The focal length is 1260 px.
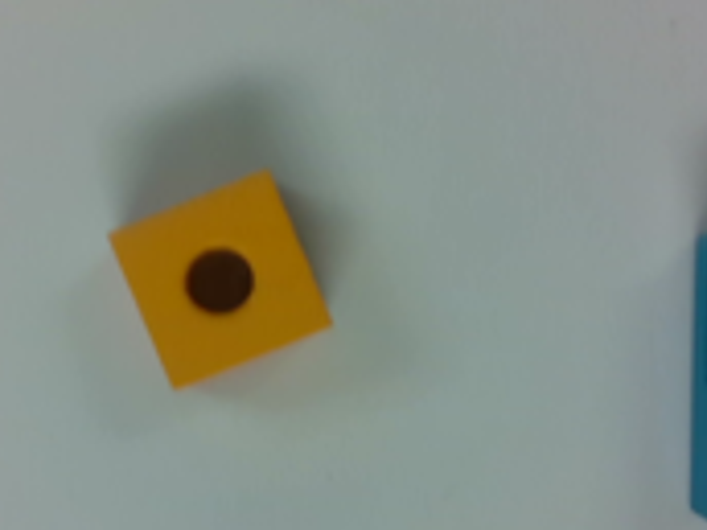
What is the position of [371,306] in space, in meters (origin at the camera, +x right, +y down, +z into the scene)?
(0.005, 0.010, 0.309)

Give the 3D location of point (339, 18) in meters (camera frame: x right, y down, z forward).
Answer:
(-0.004, -0.060, 0.312)

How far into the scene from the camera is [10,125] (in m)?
0.304

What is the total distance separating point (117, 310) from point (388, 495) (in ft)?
0.265

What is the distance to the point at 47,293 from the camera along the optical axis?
11.95 inches

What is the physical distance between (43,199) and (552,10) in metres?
0.132

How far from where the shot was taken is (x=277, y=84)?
0.310m

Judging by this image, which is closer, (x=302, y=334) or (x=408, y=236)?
(x=302, y=334)

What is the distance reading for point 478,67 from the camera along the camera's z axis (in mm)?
314

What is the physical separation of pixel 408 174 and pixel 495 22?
0.139 ft

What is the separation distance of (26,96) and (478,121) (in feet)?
0.362

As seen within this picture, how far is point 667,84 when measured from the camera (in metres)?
0.317

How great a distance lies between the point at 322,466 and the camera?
0.307 metres

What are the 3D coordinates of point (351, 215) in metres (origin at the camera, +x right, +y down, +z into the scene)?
(-0.001, -0.012, 0.310)

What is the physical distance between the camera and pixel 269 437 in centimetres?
30.7

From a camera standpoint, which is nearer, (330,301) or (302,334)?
(302,334)

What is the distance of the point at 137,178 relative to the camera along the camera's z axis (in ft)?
1.006

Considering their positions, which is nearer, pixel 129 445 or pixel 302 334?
pixel 302 334

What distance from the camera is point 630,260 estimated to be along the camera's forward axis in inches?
12.38

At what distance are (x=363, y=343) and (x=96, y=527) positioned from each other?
3.15 inches

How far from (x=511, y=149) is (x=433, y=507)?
0.294 ft
